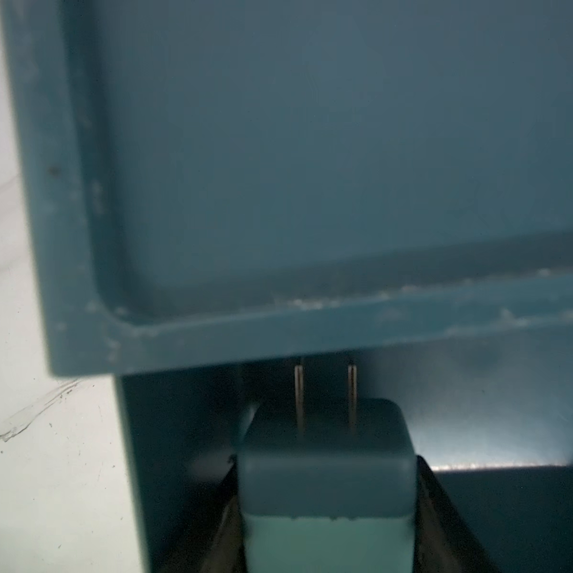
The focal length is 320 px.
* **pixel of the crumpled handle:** No crumpled handle in view.
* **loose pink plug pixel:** No loose pink plug in this image.
* **teal plug (x, y):** (323, 446)
